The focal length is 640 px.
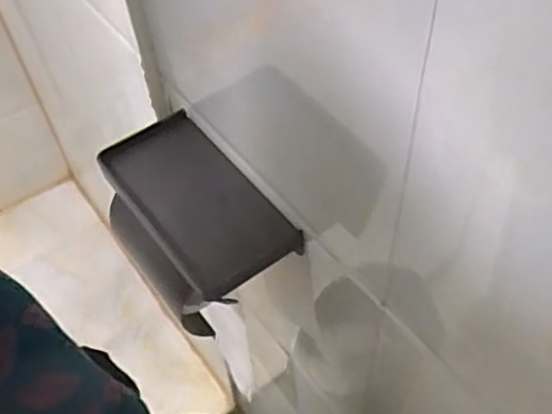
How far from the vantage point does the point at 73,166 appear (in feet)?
4.48

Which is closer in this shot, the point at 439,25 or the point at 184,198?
the point at 439,25

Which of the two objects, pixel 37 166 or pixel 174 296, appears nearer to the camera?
pixel 174 296

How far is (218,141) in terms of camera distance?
0.52m

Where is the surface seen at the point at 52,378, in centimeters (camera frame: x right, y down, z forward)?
(-10.7, 8.2, 31.1)

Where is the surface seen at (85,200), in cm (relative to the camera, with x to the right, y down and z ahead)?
(-41.5, -1.4, 140.9)

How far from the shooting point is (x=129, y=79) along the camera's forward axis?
63.2 centimetres

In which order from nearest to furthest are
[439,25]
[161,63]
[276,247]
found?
[439,25]
[276,247]
[161,63]

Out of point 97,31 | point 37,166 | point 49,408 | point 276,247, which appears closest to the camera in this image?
point 49,408

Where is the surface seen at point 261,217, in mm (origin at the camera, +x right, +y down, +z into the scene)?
(-11, 8, 486)

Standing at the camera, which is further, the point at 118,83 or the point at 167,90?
the point at 118,83

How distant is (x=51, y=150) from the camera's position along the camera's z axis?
1319 mm

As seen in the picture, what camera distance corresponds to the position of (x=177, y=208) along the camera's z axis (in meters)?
0.49

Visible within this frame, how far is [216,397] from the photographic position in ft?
3.84

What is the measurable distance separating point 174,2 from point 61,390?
27.5cm

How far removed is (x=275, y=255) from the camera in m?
0.47

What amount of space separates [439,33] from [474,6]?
2.2cm

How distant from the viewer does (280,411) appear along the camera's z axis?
109.3 cm

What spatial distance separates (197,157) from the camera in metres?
0.52

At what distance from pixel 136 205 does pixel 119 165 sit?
4.0 centimetres

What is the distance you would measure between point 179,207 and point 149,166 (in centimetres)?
4.5

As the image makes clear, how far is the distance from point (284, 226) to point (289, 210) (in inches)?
0.53

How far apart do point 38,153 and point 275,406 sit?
2.284 feet
